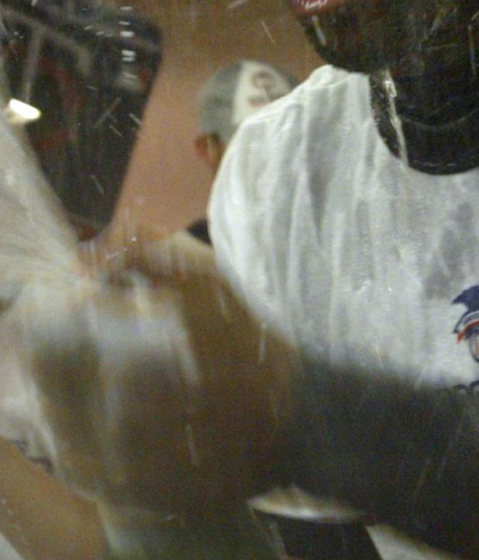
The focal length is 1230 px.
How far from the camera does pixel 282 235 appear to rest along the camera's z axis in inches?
25.8

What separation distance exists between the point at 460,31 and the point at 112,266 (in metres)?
0.22

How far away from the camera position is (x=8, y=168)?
2.36 ft

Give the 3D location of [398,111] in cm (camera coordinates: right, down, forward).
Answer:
(8, -9, 65)

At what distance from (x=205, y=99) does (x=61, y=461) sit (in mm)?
200

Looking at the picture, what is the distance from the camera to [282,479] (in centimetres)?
58

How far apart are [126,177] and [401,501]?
218mm

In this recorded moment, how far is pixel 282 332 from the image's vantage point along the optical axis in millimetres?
582

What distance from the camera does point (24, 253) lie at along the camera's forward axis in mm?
674

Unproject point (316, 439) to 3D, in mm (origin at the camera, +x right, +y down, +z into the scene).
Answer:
(35, 71, 569)

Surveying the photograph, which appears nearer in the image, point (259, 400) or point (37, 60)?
point (259, 400)

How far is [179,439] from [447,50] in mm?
248

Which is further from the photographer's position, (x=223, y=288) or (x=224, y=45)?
(x=224, y=45)

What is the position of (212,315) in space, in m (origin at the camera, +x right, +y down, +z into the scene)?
(-0.01, 0.01, 0.53)

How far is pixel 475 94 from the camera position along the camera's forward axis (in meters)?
0.63

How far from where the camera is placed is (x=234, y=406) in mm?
546

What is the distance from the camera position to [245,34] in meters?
0.65

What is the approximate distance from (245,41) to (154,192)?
10cm

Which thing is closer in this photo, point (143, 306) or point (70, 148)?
point (143, 306)

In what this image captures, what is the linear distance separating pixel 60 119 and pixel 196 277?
0.60 ft

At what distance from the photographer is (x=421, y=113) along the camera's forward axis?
2.11 feet
